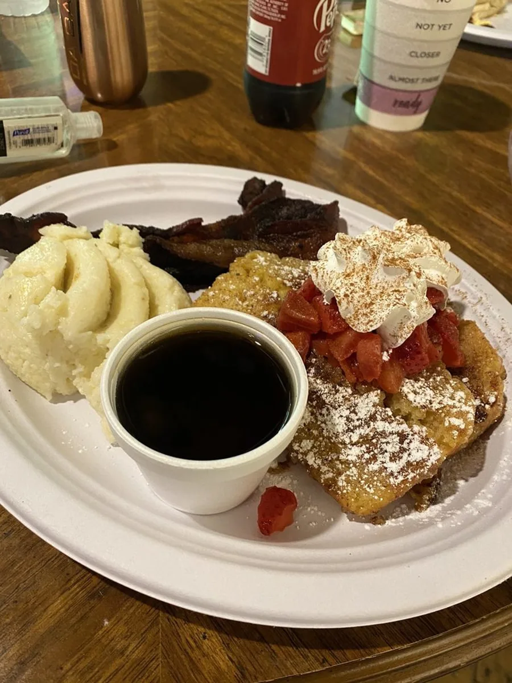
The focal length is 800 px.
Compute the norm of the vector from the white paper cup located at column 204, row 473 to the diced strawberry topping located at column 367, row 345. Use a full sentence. The white paper cup located at column 204, row 473 and the diced strawberry topping located at column 367, row 345 sit about 91 millimeters from each other.
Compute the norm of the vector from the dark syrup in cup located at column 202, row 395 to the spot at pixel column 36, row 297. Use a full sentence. The dark syrup in cup located at column 202, row 395 and the spot at pixel column 36, row 297 sit about 85 millimeters from each other.
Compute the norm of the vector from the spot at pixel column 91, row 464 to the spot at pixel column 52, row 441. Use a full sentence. The spot at pixel column 91, row 464 and the spot at pixel column 52, row 441 sit about 19 millimeters from each other.
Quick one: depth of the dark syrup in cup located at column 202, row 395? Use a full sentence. Seen from the camera, the dark syrup in cup located at column 202, row 395 lies at a depth of 300 millimeters.
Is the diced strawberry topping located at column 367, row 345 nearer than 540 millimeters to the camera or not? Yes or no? Yes.
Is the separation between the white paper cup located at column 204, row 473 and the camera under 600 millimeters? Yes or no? Yes.
